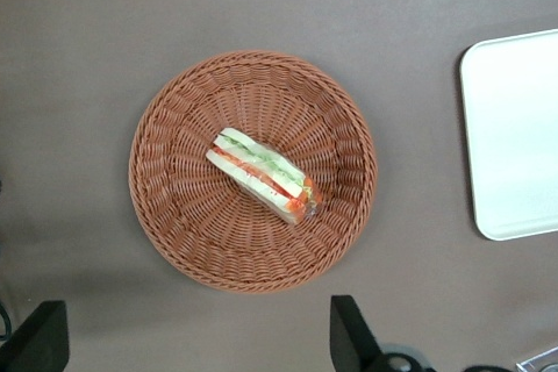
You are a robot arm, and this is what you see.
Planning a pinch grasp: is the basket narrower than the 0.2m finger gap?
No.
